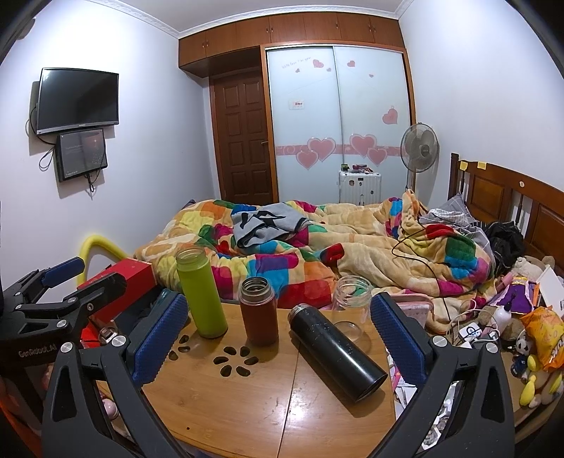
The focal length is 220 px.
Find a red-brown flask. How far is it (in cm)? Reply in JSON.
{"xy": [258, 311], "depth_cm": 33.7}
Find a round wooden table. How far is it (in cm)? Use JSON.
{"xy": [247, 405], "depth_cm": 25.3}
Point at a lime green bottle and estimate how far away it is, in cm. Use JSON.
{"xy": [202, 293], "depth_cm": 35.5}
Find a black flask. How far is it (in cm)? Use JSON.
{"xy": [337, 352], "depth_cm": 28.1}
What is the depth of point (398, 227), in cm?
87.6
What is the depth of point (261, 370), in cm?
32.2
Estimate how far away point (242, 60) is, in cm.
203.3
